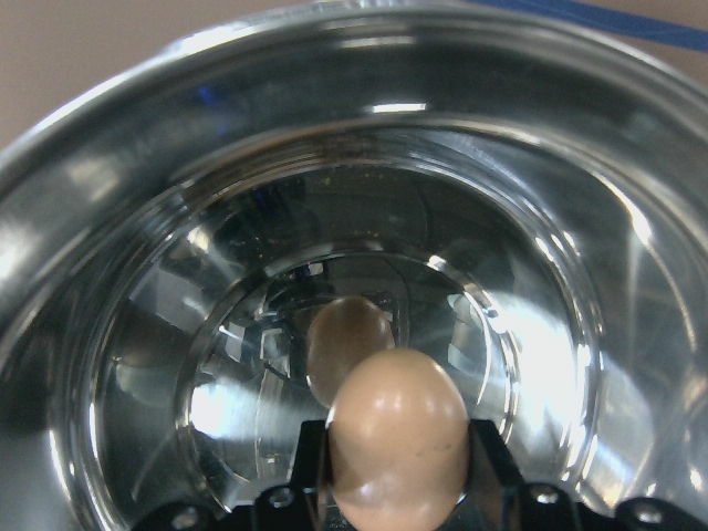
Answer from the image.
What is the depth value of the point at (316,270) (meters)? 0.196
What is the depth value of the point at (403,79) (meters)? 0.100
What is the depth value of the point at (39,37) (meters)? 0.194
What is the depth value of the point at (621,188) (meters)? 0.137
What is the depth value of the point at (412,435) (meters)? 0.135
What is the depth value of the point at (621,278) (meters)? 0.176
